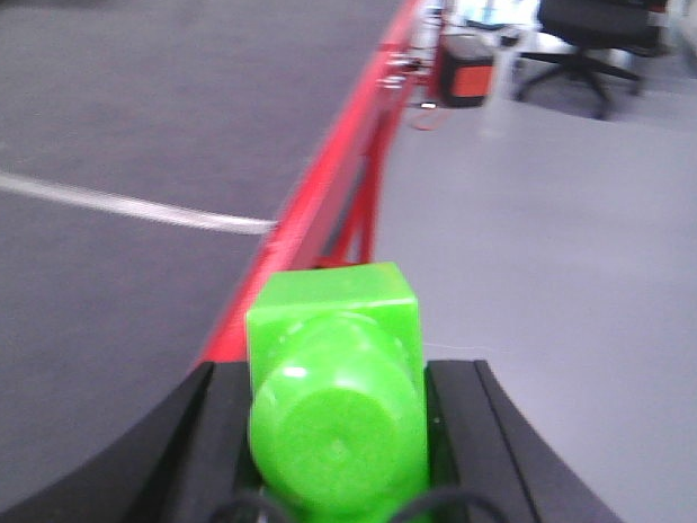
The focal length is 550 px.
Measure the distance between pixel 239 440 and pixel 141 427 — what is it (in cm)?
2.1

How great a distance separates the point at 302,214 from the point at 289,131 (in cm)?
21.0

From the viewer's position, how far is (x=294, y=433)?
0.089 m

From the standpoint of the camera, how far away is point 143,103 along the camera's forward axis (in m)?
0.890

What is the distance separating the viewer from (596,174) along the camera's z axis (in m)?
2.257

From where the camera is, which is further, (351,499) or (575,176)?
(575,176)

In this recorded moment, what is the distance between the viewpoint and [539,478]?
8.0cm

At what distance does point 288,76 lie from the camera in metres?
0.971

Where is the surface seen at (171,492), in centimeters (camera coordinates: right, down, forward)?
(-2.7, 3.5, 8.5)

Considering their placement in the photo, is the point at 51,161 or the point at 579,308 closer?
the point at 51,161

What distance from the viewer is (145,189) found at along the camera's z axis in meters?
0.709

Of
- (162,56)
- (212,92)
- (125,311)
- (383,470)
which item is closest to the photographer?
(383,470)

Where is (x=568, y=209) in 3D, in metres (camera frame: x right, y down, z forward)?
(0.810, -0.195, 2.073)

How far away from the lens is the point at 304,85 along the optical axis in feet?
3.090

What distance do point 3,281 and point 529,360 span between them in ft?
4.345

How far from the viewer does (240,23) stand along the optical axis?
112.2 centimetres

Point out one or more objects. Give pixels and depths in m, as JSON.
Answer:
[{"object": "conveyor", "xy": [124, 129], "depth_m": 0.828}, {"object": "bright green block", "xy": [334, 411], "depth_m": 0.089}]

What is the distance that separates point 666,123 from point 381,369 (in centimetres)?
298.3
